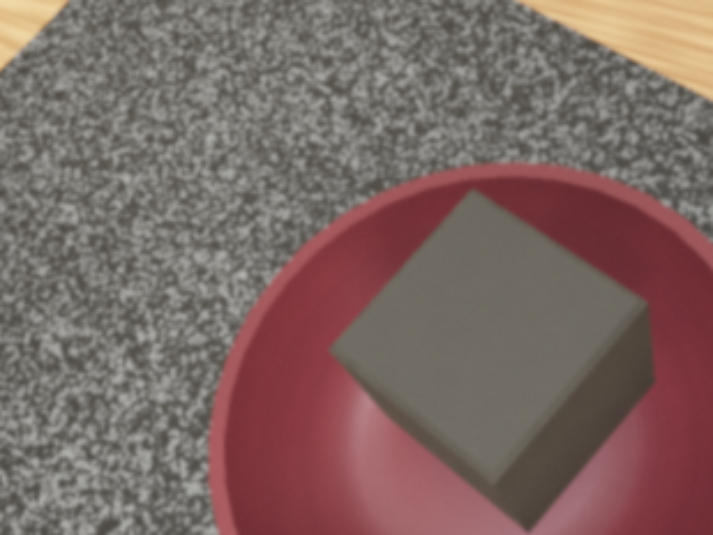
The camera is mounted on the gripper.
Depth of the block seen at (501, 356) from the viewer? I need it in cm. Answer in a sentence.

The depth of the block seen at (501, 356) is 14.1 cm.

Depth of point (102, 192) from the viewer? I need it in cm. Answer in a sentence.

The depth of point (102, 192) is 24.0 cm.

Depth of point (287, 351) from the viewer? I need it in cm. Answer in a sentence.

The depth of point (287, 351) is 18.5 cm.

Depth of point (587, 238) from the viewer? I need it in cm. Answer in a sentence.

The depth of point (587, 238) is 17.8 cm.

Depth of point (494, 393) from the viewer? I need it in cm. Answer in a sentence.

The depth of point (494, 393) is 13.9 cm.

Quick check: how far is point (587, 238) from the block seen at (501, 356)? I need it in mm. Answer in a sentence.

The actual distance between point (587, 238) and the block seen at (501, 356) is close to 46 mm.

